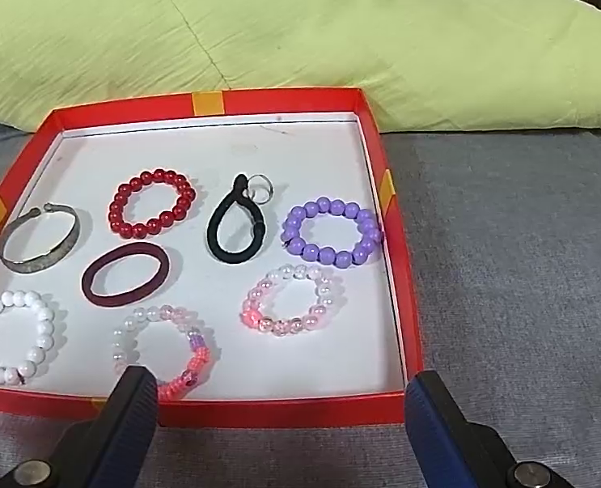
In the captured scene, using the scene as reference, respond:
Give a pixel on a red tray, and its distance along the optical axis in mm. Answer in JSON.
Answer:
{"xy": [172, 412], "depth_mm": 198}

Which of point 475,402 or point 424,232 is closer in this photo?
point 475,402

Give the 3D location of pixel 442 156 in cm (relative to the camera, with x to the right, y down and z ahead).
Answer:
(11.1, -6.8, 37.1)

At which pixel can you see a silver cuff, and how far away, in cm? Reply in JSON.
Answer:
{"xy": [40, 238], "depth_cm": 30.6}

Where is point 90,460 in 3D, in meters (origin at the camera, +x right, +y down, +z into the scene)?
(-0.037, 0.038, 0.076)

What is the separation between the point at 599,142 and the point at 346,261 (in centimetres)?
29.9

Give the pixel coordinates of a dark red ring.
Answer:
(125, 272)

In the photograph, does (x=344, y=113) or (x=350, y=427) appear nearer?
(x=350, y=427)

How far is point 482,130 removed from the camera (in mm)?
400

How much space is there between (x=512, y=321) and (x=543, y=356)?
1.09 inches

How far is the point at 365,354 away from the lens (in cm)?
23.7

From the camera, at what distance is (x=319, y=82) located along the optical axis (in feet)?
1.265

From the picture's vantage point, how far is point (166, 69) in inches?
15.02

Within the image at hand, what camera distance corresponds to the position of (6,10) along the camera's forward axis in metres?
0.346

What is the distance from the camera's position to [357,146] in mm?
368

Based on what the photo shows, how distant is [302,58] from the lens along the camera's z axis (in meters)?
0.379

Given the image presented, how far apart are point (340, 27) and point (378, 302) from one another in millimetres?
232

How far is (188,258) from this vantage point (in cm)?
28.6

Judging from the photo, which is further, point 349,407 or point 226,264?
point 226,264

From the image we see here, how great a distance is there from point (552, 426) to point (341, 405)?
10.8 centimetres
